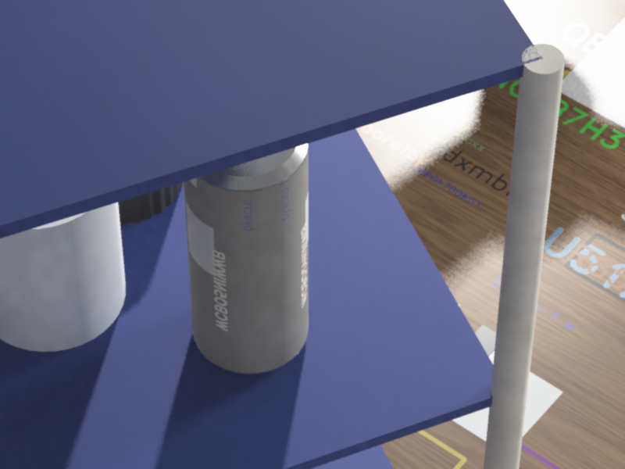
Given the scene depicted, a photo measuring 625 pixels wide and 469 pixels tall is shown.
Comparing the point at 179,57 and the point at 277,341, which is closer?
the point at 179,57

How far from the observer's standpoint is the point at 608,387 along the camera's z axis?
1.383m

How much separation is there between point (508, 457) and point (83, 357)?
201 millimetres

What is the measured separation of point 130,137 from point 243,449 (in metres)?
0.218

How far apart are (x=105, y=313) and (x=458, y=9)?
254 millimetres

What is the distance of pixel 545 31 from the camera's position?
156.5 cm

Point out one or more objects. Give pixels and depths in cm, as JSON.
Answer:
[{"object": "can", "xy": [250, 262], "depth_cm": 104.7}]

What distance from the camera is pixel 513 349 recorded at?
1.069 meters

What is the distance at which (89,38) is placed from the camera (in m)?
0.949

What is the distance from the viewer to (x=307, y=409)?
110.0cm

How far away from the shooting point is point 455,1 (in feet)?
3.156

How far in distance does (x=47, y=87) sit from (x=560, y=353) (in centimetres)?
54.0

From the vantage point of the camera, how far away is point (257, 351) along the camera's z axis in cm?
109.5

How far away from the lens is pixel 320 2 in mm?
962

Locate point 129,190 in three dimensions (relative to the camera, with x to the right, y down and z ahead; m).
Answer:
(-0.067, -0.016, 0.902)

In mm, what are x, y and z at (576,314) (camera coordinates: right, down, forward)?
(153, 46, 1417)

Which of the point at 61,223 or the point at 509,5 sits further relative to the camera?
the point at 509,5
